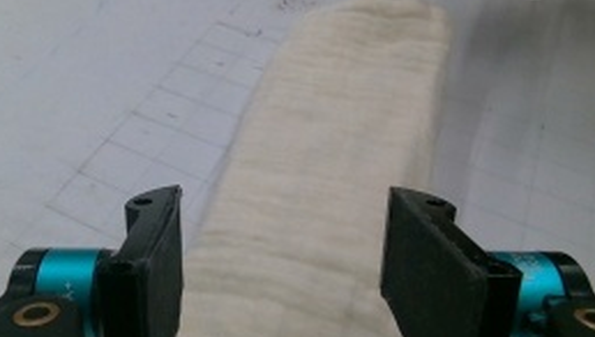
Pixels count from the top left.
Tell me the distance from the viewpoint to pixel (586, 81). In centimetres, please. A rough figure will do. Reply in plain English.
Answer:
Close to 27 centimeters.
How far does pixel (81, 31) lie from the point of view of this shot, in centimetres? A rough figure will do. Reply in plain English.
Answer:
Maybe 25 centimeters.
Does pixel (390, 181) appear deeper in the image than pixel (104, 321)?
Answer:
Yes.
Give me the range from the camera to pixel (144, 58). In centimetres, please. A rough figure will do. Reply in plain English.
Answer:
Depth: 25 centimeters.
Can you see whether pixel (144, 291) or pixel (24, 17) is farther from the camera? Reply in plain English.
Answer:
Pixel (24, 17) is deeper.
